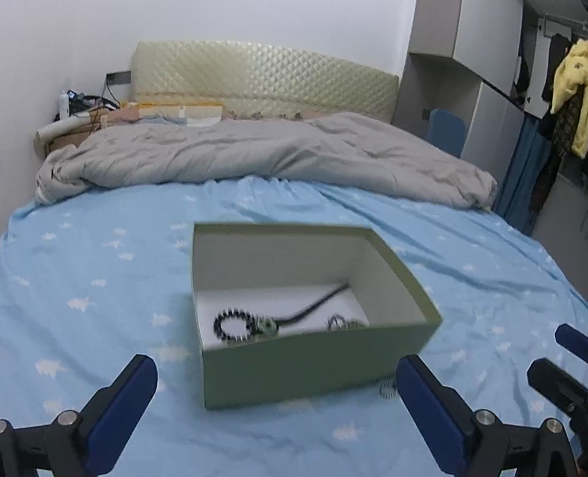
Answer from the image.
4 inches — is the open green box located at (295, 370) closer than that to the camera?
No.
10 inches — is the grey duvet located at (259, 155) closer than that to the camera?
No.
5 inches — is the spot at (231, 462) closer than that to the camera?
No.
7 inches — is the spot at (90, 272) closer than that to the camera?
No.
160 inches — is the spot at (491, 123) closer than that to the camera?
Yes.
